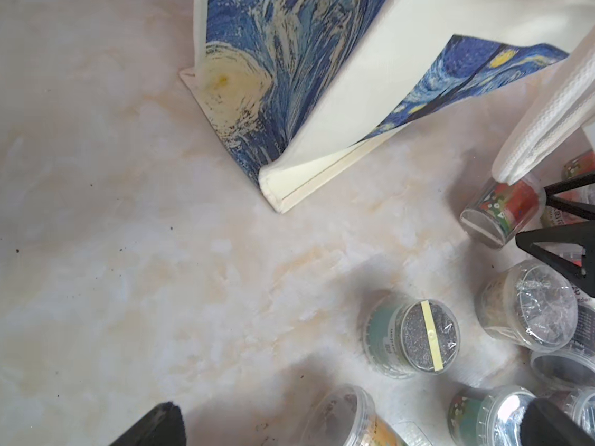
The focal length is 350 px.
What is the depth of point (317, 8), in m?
0.219
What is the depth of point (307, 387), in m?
0.295
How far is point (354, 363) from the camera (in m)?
0.314
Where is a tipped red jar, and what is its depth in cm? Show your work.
Position in the image: (503, 205)
Endpoints: (472, 237), (536, 180)
Size in the image = √((536 − 472)² + (237 − 180)²) = 86 px
True size ≈ 9.0 cm
Depth = focal length × true size ÷ size in the image = 350 × 9.0 ÷ 86 = 36.6 cm
